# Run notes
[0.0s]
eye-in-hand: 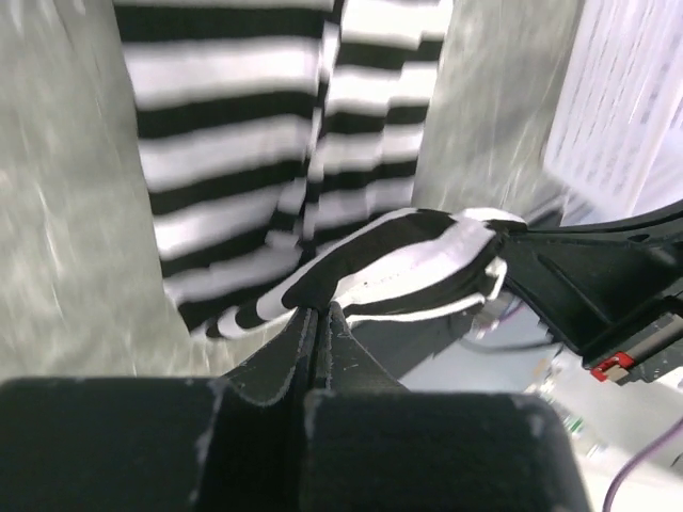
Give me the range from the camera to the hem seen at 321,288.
about 6.9 in

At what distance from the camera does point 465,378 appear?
about 23.6 in

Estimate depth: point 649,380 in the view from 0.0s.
about 7.6 in

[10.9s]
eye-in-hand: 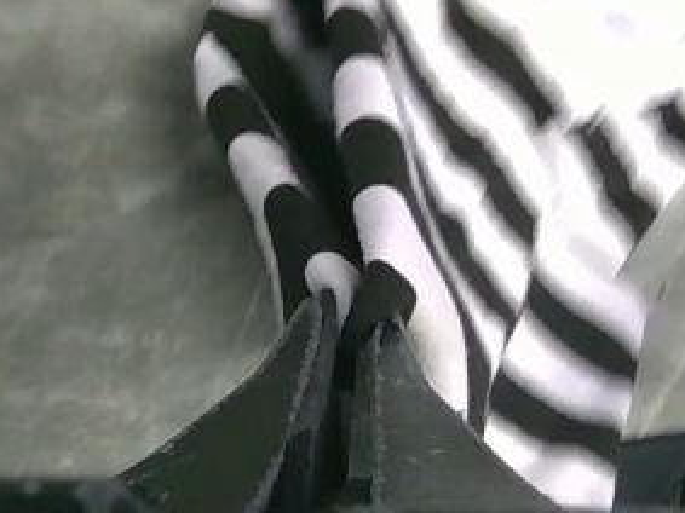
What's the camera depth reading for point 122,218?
about 9.9 in

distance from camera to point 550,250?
about 12.5 in

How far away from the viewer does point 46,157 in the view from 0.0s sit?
about 6.6 in

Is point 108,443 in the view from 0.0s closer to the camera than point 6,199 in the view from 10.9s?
yes

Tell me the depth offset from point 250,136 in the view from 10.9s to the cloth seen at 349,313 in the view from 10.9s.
about -2.5 in

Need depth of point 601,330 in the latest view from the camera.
about 12.4 in

